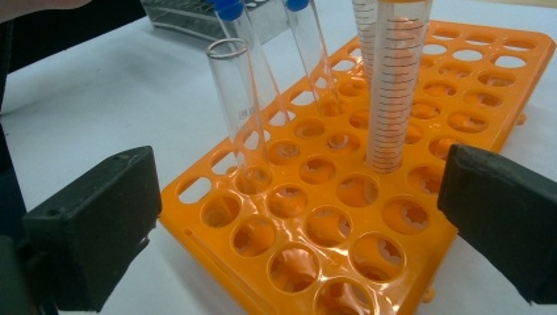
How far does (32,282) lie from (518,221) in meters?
0.103

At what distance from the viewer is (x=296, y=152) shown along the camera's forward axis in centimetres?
15.6

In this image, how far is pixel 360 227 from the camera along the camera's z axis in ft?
0.382

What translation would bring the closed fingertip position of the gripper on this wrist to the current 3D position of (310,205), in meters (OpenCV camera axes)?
(0.006, 0.015, 0.016)

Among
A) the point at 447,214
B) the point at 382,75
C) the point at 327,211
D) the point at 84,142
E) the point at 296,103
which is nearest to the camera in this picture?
the point at 447,214

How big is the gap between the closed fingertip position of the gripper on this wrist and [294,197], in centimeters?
2.6

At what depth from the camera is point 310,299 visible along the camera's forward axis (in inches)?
3.95

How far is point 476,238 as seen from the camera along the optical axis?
0.077 metres

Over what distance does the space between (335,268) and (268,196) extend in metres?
0.045

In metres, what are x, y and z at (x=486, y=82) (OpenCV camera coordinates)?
(0.126, -0.046, 0.172)

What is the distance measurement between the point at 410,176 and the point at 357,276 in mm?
55

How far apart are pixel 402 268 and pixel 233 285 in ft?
0.209

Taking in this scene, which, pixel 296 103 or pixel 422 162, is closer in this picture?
pixel 422 162

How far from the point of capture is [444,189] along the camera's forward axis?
8.5 centimetres

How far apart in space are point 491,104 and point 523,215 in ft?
0.383

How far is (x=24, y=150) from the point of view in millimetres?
297

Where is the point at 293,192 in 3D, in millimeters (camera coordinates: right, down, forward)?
(7, 17, 137)

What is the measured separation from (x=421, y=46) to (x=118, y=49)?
1.577 ft

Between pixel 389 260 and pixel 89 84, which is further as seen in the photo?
pixel 89 84

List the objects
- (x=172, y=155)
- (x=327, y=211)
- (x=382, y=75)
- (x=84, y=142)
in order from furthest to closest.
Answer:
(x=84, y=142), (x=172, y=155), (x=327, y=211), (x=382, y=75)

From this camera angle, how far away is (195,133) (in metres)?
0.263

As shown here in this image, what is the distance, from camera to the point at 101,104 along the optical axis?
33.5 cm

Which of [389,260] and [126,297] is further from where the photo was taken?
[126,297]

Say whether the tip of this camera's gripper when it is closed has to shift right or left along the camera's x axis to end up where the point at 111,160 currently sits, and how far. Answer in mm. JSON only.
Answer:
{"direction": "left", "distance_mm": 54}

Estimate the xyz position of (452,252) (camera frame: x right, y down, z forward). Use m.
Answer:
(0.094, 0.052, 0.153)

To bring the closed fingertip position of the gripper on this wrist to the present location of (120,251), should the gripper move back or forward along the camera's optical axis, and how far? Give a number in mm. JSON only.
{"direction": "back", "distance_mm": 42}

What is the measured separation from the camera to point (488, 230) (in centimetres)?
7.4
